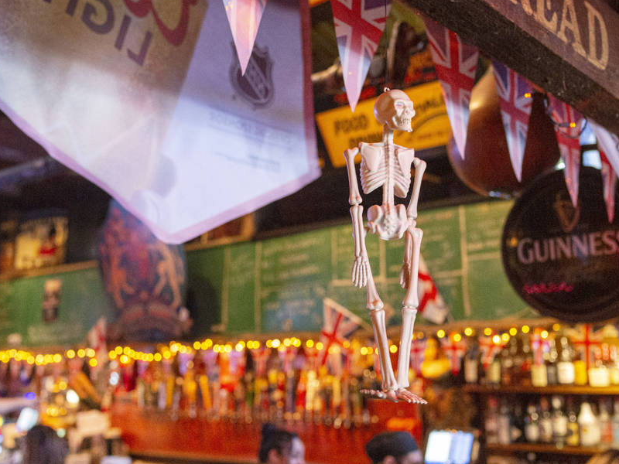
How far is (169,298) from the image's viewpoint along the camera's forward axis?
6942 millimetres

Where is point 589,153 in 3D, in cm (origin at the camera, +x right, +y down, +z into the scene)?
(173, -49, 433)

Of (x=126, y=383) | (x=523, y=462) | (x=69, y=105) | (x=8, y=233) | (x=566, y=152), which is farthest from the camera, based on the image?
(x=8, y=233)

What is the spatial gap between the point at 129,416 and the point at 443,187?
4677 mm

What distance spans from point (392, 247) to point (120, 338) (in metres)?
3.60

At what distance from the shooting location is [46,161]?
607cm

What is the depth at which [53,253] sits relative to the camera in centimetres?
920

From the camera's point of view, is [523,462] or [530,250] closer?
[530,250]

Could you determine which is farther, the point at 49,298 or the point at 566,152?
the point at 49,298

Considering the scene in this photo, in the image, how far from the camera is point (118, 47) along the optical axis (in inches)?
89.4

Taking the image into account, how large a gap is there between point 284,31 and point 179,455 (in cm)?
579

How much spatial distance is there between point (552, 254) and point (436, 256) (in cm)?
258

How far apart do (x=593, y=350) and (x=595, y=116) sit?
326cm

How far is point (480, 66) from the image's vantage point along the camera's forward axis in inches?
200

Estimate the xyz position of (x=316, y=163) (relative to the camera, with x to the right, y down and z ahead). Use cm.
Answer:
(3, -27, 271)

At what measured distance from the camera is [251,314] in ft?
22.8

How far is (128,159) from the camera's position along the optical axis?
224 cm

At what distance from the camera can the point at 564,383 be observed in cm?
512

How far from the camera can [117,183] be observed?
2.18m

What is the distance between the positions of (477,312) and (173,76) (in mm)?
3826

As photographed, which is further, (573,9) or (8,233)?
(8,233)

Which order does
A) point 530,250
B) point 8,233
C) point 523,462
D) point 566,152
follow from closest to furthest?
point 566,152 → point 530,250 → point 523,462 → point 8,233

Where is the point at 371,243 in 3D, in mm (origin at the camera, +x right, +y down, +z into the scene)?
(554, 100, 6145)
